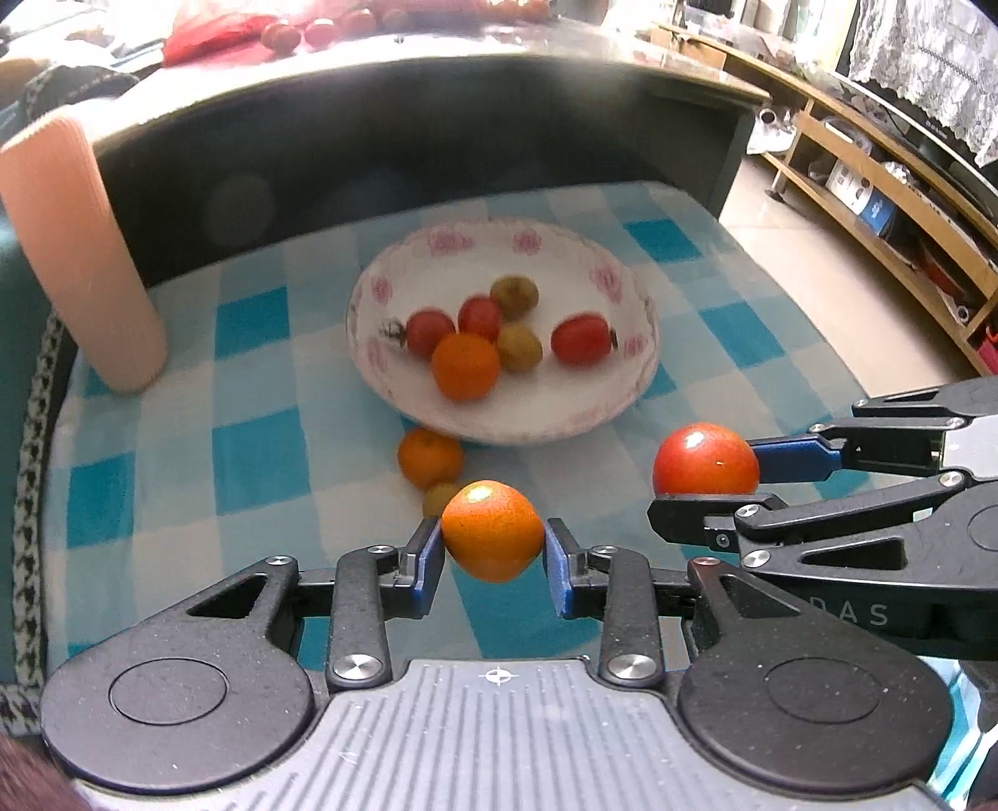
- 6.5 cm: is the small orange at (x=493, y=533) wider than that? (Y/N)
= N.
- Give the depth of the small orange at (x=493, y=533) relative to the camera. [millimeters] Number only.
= 134
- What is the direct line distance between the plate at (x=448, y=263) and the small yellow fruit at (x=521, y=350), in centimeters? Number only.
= 9.8
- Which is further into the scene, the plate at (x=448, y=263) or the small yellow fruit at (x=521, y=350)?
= plate
